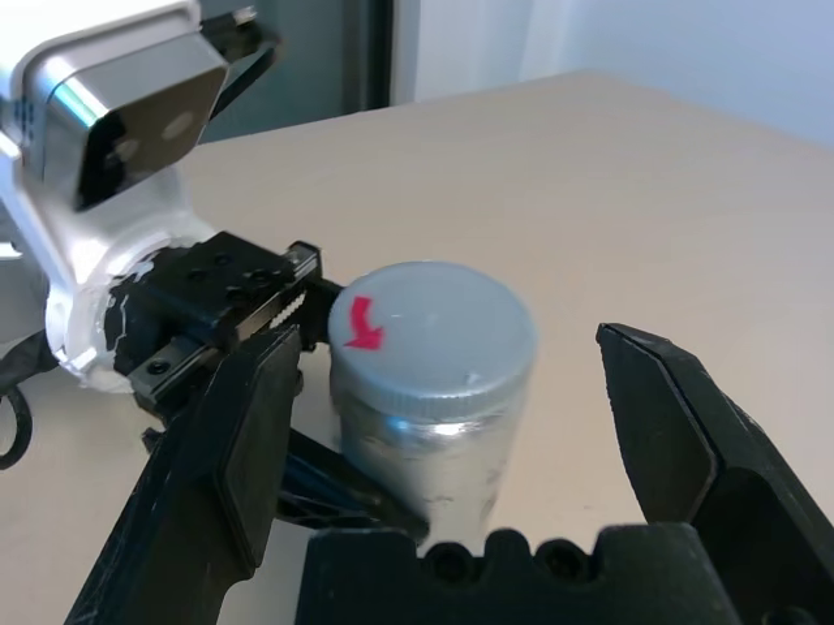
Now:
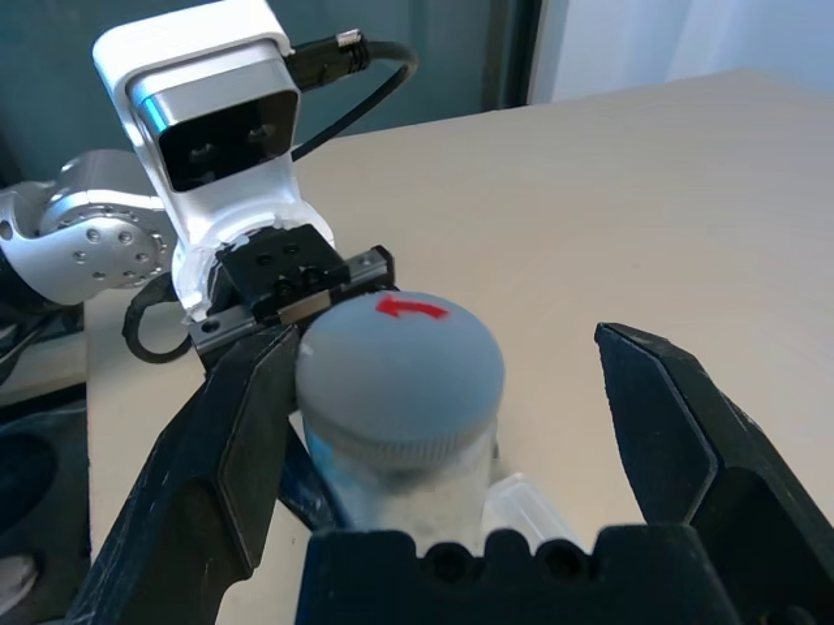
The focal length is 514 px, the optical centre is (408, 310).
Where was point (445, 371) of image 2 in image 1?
moved
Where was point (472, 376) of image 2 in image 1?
moved
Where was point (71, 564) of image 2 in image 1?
out of view
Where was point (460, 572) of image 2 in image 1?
on the gripper
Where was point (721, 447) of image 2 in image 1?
on the gripper
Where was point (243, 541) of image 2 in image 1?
on the gripper
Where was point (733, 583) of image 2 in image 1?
on the gripper
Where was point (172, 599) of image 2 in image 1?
on the gripper
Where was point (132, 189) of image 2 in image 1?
out of view
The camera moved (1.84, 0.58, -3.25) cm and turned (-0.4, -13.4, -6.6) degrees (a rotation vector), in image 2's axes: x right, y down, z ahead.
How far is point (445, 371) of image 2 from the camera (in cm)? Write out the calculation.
Match in image 1: it moved, so can't triangulate
Estimated depth ≈ 12.8 cm
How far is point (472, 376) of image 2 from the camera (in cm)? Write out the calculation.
Match in image 1: it moved, so can't triangulate
Estimated depth ≈ 12.8 cm
